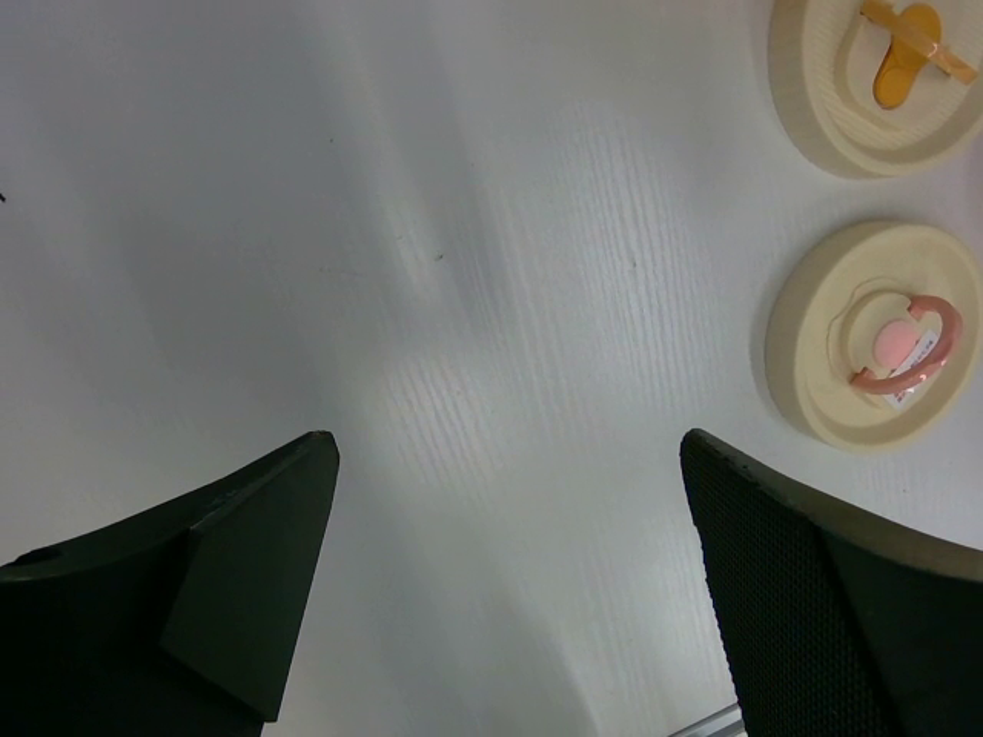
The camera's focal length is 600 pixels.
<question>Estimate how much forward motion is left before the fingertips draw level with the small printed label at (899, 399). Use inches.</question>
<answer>4.0 inches</answer>
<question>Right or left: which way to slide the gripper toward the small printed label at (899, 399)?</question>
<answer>Right</answer>
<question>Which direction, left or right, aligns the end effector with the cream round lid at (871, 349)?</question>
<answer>Right</answer>
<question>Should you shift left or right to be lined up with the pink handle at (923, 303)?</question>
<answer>Right</answer>
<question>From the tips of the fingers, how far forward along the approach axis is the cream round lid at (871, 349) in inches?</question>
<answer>4.4 inches</answer>
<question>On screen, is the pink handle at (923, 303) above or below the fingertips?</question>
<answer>Above</answer>
